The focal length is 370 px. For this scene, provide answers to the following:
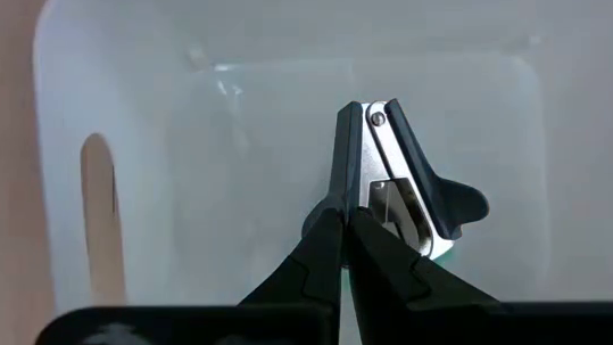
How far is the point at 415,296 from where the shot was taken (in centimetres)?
6.0

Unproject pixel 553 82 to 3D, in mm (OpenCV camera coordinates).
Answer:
(117, -43, 170)

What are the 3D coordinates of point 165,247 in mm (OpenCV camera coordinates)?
(-60, 32, 161)

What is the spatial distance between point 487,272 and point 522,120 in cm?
7.5

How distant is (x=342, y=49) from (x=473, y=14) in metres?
0.062

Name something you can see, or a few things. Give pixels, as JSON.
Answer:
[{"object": "white tray", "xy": [125, 77]}]

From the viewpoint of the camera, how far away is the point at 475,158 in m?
0.172

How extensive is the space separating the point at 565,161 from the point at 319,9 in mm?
135

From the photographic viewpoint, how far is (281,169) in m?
0.166

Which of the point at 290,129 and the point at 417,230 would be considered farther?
the point at 290,129

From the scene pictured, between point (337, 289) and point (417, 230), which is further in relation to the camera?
point (417, 230)

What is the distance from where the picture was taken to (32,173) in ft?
0.526

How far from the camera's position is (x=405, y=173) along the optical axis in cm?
13.1

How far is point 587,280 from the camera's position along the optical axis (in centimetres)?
17.8

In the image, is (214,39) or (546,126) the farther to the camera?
(546,126)

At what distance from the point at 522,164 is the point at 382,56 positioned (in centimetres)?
8.5

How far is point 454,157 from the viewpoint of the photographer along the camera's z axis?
17.2 centimetres

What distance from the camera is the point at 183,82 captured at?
0.159 meters
